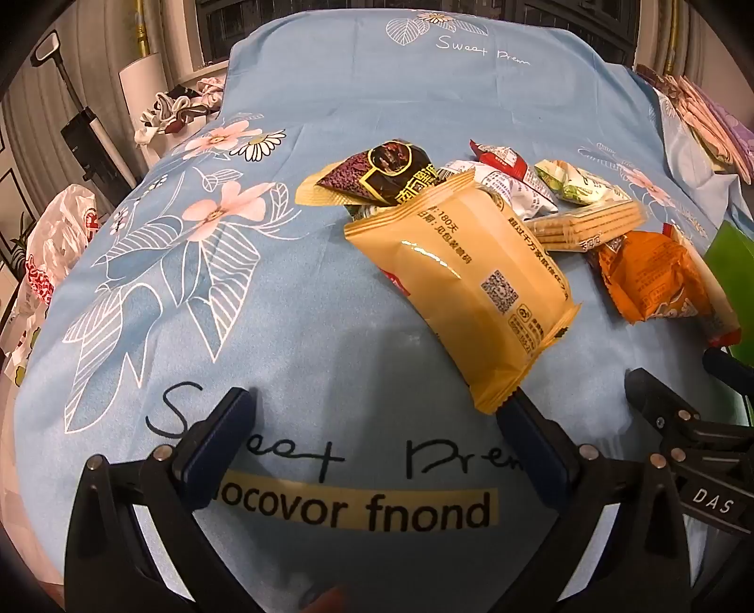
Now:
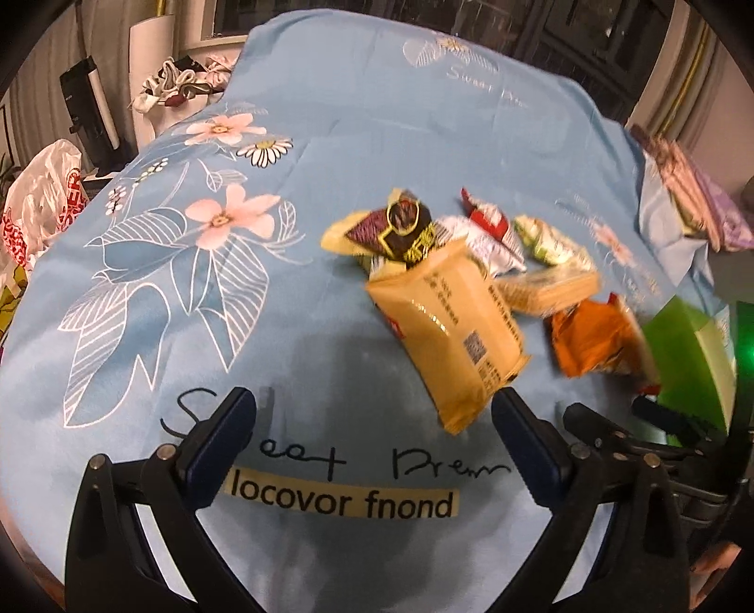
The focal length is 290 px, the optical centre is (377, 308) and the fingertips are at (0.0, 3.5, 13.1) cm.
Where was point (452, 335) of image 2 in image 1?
[465, 278]
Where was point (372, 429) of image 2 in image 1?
[379, 415]
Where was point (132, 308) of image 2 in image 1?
[127, 310]
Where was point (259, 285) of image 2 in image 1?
[248, 265]
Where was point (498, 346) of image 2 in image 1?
[534, 290]
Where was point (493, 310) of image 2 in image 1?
[520, 247]
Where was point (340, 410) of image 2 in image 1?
[339, 394]
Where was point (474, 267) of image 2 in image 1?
[485, 196]
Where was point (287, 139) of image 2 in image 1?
[279, 131]
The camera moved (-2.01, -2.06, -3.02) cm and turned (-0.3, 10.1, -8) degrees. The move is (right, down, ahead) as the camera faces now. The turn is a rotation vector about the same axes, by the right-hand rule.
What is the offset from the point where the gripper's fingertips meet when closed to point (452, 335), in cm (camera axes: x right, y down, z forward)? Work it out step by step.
In image 1: (465, 278)
Lens distortion: small
Corrected for the turn = (465, 278) rotated by (0.3, -10.1, 8) degrees = (415, 286)
Disparity in y = 286 - 335 = -49 px
Pixels from centre = 286 - 308 = -22 px
Depth = (focal length · move down - pixels from centre · move ahead) / disparity = (290 · (-2.06) - (-22) · (-3.02)) / (-49) = (-597.4 - 66.44) / (-49) = -663.84 / (-49) = 13.5 cm
Right of the camera = (x - centre x) · depth / focal length = (452 - 377) · 13.5 / 290 = 3.5 cm
Down from the camera = (y - centre y) · depth / focal length = (335 - 308) · 13.5 / 290 = 1.3 cm
From the fingertips = (right, down, depth) - fingertips = (3.5, 1.3, 13.5) - (0.0, 3.5, 13.1) = (3.5, -2.2, 0.4) cm
Would closing now pinch that exact spot? no
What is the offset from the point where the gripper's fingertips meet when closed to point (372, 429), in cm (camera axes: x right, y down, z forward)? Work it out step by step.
In image 1: (379, 415)
Lens distortion: small
Corrected for the turn = (379, 415) rotated by (0.3, -10.1, 8) degrees = (312, 411)
Disparity in x = 312 - 372 = -60 px
Pixels from centre = 312 - 377 = -65 px
Depth = (focal length · move right - pixels from centre · move ahead) / disparity = (290 · (-2.01) - (-65) · (-3.02)) / (-60) = (-582.9 - 196.3) / (-60) = -779.2 / (-60) = 13.0 cm
Right of the camera ≈ -0.2 cm
Down from the camera ≈ 5.8 cm
From the fingertips = (right, down, depth) - fingertips = (-0.2, 5.8, 13.0) - (0.0, 3.5, 13.1) = (-0.2, 2.3, -0.1) cm
Would closing now pinch that exact spot? no
